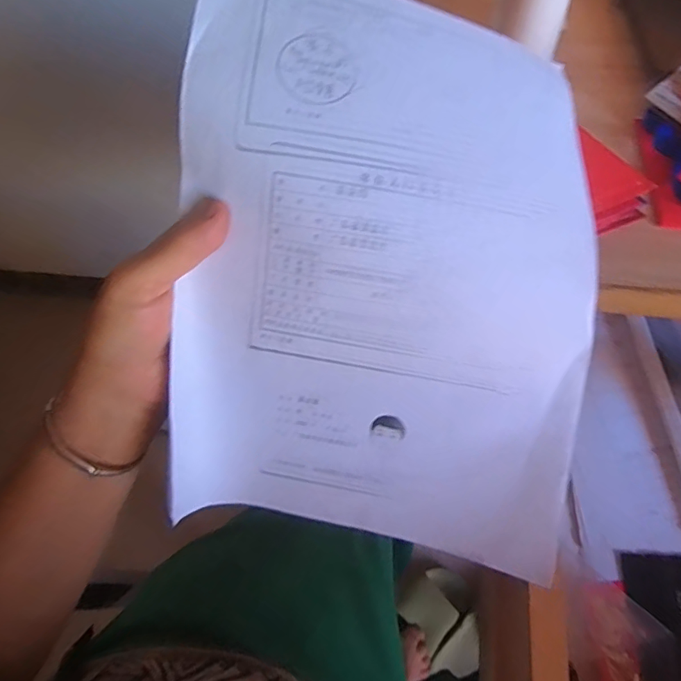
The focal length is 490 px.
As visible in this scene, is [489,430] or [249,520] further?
[249,520]

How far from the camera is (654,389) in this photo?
37.7cm

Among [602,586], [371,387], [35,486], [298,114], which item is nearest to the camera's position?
[298,114]

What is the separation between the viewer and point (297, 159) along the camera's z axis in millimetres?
229

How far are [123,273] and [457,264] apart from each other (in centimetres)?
15.5

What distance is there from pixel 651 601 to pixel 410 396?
23.5 cm

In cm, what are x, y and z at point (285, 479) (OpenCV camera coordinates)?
(-2.7, 7.3, 28.1)

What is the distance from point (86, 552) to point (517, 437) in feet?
0.831

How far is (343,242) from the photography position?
234 mm

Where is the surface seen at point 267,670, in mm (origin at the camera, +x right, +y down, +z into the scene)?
(-53, 257, 428)

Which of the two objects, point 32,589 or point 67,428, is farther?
point 32,589

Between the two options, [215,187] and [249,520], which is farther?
[249,520]

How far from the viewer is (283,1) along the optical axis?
232 millimetres

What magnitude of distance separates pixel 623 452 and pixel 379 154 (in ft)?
0.999

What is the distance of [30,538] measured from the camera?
0.298m

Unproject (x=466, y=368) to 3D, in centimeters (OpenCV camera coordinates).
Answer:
(6.5, 1.3, 24.3)

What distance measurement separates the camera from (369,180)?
0.229 meters

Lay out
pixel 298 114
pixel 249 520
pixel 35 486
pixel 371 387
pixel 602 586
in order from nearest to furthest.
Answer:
1. pixel 298 114
2. pixel 371 387
3. pixel 35 486
4. pixel 602 586
5. pixel 249 520

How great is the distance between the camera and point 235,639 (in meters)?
0.469

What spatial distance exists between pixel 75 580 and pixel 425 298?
10.32 inches

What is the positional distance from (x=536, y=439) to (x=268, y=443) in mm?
141

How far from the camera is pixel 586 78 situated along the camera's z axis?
0.367m

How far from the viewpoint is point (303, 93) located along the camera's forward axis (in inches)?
8.99
